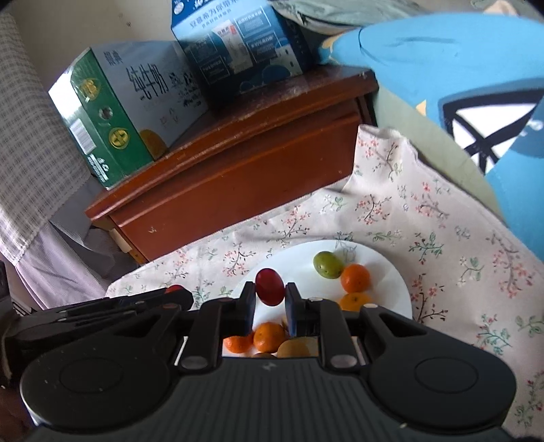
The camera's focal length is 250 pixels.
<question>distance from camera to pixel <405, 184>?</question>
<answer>0.273 metres</answer>
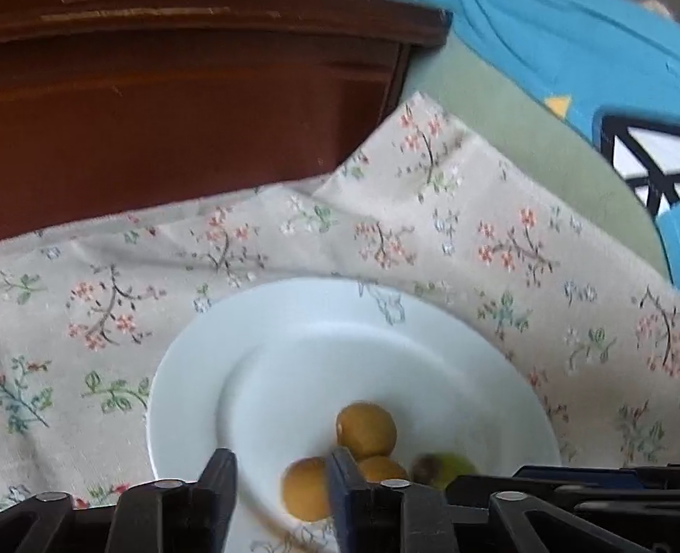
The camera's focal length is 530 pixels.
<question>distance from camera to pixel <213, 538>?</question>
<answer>0.099 metres</answer>
